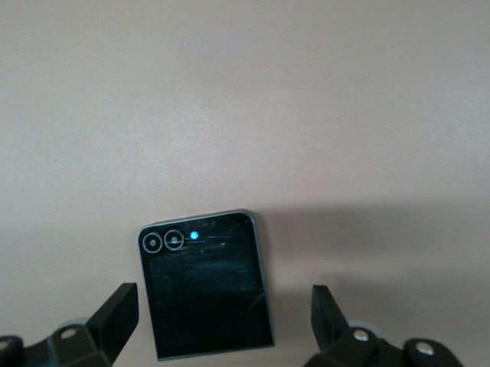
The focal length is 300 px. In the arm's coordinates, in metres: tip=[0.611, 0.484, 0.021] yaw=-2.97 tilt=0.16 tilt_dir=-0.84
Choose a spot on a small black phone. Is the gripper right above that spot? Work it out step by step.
Small black phone: at (206, 284)
Going straight down, the gripper lands at: (230, 284)
Error right in the picture ≈ -0.014 m
Error up in the picture ≈ -0.001 m
Picture right, in the arm's axes = (cos(yaw), sin(yaw)) = (cos(-2.97), sin(-2.97)) = (-0.985, -0.171)
Picture up, in the arm's axes = (-sin(yaw), cos(yaw)) = (0.171, -0.985)
Move = error right × picture right + error up × picture up = -0.014 × (-0.985, -0.171) + (-0.001) × (0.171, -0.985) = (0.014, 0.003) m
Target = tip + move = (0.611, 0.484) + (0.014, 0.003) = (0.625, 0.487) m
Distance to move = √(0.014² + 0.003²) = 0.014 m
Lined up (within 0.02 m)? 0.014 < 0.02, so yes
